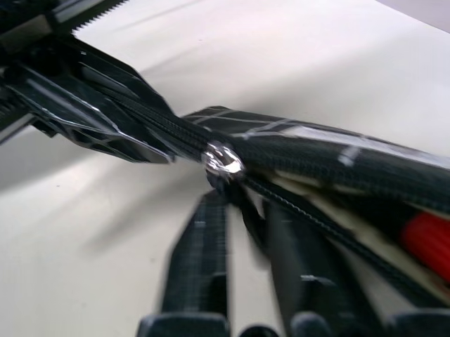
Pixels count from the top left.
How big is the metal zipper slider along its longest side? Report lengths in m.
0.014 meters
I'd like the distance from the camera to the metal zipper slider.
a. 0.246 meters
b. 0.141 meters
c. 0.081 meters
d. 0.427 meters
c
